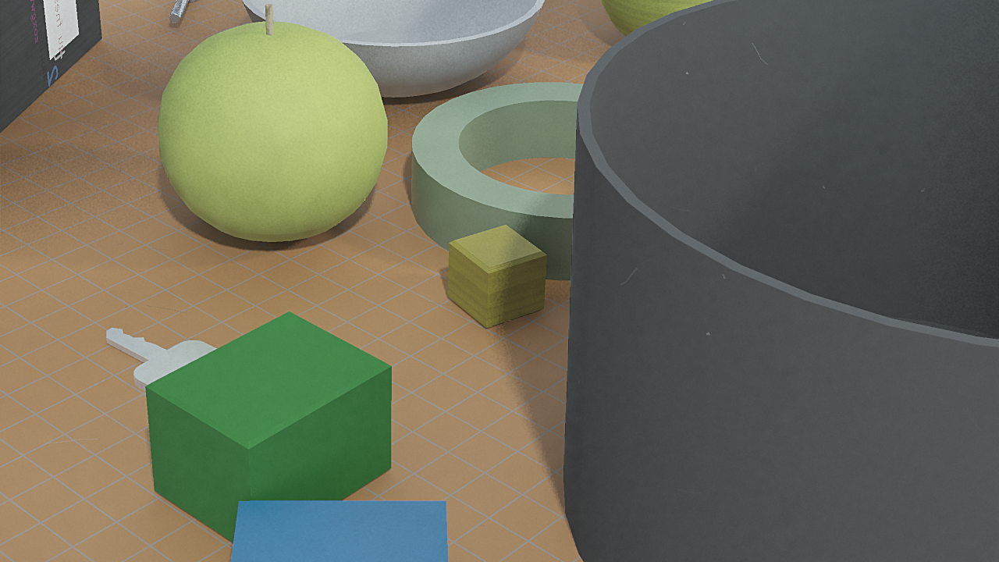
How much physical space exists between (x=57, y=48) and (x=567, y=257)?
0.253 meters

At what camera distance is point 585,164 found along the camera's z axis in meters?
0.394

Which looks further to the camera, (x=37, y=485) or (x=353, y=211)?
(x=353, y=211)

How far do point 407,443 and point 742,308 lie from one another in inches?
6.31

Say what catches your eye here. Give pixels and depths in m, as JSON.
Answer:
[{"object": "bowl", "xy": [414, 25], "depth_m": 0.737}]

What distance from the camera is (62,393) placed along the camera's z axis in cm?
49.7

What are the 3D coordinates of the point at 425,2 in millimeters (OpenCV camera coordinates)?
(-33, -123, 740)

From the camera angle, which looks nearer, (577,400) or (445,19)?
(577,400)

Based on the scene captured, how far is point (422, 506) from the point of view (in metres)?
0.424

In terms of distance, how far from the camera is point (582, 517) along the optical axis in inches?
17.10

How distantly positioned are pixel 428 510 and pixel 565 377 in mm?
103

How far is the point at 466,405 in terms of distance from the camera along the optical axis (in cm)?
49.9

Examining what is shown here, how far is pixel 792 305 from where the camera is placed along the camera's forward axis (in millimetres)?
338

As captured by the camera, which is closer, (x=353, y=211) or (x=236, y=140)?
(x=236, y=140)

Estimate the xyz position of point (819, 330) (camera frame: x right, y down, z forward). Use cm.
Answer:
(6.5, 1.0, 33.7)

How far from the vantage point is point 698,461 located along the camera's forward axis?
1.231ft

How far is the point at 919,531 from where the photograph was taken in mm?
350

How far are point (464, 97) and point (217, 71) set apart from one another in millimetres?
119
